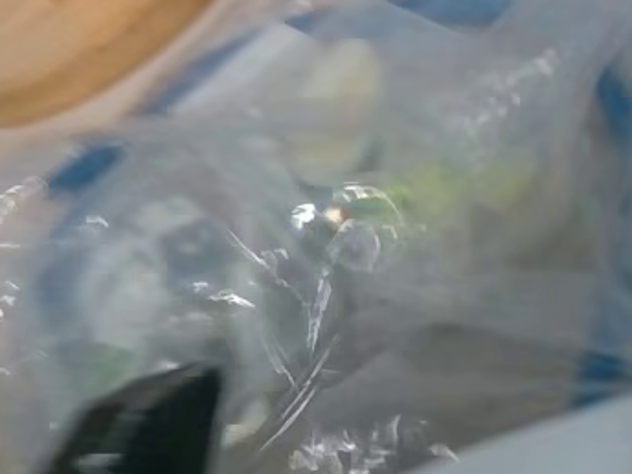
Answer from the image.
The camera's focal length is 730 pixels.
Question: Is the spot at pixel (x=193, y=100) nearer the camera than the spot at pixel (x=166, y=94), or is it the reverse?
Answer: The spot at pixel (x=193, y=100)

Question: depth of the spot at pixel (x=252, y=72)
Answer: 18.6cm

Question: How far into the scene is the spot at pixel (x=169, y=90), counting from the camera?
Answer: 22.6cm

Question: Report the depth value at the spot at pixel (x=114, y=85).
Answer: 25.3cm

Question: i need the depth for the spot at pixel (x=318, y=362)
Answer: 11.5cm

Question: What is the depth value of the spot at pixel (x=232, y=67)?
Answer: 19.8cm

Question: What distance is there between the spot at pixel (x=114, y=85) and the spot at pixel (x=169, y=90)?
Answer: 3.6cm

